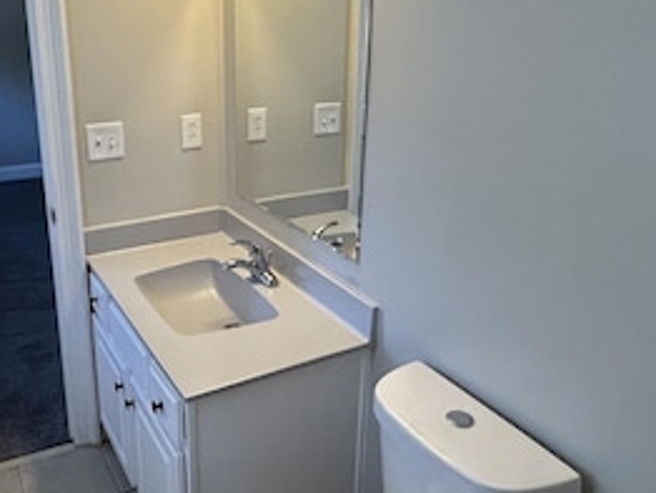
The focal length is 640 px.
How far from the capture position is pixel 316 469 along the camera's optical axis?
177 centimetres

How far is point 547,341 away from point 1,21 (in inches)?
209

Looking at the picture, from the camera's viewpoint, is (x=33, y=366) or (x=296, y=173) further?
(x=33, y=366)

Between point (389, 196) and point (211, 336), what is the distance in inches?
22.9

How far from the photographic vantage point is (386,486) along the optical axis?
4.73ft

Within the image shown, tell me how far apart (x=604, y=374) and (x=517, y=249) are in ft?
0.84

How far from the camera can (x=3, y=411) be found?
2.51 metres

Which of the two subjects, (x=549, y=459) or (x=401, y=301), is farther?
(x=401, y=301)

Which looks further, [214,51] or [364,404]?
[214,51]

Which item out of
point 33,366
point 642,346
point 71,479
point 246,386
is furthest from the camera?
point 33,366

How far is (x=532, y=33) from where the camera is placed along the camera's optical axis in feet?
3.77

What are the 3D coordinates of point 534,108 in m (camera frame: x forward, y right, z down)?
(1.18, 0.36, -0.25)

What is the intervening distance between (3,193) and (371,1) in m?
4.64

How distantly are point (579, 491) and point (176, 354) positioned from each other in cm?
90

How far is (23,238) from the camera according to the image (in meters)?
4.17

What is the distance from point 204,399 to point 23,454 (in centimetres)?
127

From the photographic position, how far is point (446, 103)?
1.35m

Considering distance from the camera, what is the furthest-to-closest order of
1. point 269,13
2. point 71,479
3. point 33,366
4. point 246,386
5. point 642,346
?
point 33,366, point 71,479, point 269,13, point 246,386, point 642,346

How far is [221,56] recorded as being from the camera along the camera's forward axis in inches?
83.9

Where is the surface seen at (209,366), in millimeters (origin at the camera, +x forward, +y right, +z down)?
(1541, -296, 281)

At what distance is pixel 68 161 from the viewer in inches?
77.4

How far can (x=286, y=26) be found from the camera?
5.85ft

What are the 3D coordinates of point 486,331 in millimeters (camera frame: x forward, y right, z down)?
(1375, 310, 165)
